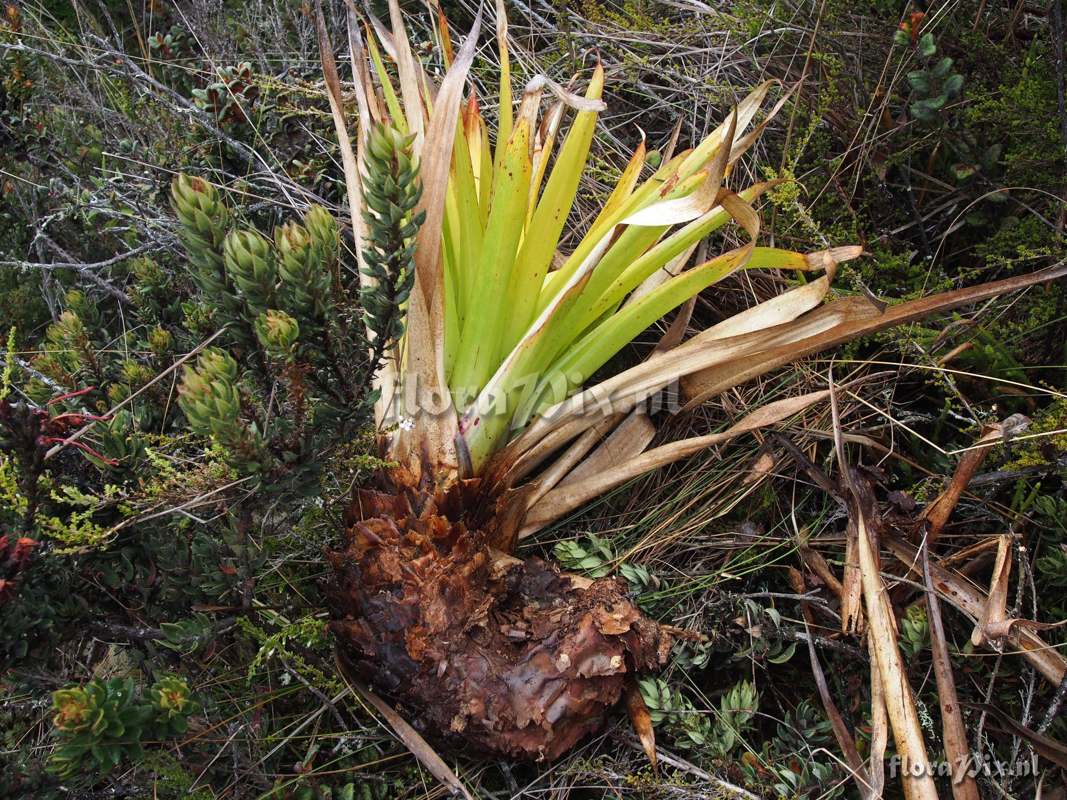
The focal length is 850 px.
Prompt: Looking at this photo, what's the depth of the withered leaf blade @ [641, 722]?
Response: 56.8 cm or so.

